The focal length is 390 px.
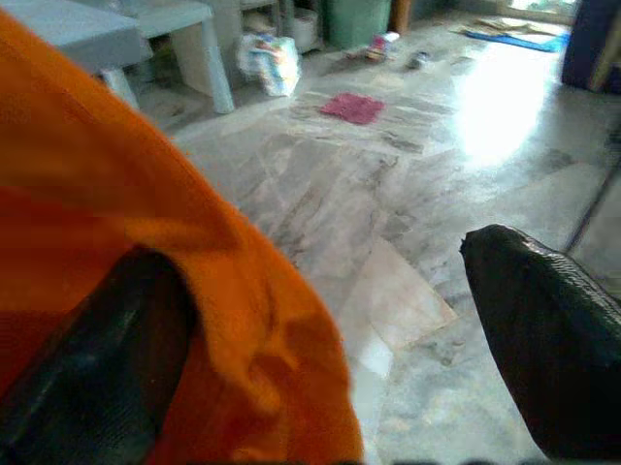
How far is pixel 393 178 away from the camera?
140.9cm

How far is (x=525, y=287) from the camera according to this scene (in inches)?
2.82

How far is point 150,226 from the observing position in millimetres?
71

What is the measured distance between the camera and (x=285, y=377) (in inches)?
3.84

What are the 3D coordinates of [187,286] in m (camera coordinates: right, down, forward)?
(-0.022, 0.010, 0.070)

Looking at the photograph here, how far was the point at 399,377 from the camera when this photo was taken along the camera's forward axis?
894 mm

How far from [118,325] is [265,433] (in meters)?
0.048

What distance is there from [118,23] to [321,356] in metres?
0.570

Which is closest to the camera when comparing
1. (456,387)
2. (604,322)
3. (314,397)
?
(604,322)

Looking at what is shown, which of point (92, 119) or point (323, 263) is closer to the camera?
point (92, 119)

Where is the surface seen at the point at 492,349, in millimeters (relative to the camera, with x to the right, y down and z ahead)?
(39, 26, 84)

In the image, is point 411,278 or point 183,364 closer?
point 183,364

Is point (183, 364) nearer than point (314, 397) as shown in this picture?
Yes

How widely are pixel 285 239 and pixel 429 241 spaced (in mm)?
436

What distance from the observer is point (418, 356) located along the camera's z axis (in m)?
0.928

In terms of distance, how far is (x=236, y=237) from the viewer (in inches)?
3.18

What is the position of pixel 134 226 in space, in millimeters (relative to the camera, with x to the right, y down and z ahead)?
(-32, 0, 71)

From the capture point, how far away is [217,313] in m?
0.072

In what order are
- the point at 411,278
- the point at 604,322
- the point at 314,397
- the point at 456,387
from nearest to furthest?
the point at 604,322 < the point at 314,397 < the point at 456,387 < the point at 411,278

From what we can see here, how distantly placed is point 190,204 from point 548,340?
0.066m

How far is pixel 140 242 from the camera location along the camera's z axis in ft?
0.228

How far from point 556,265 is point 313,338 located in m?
0.058

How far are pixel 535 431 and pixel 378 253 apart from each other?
1100 mm
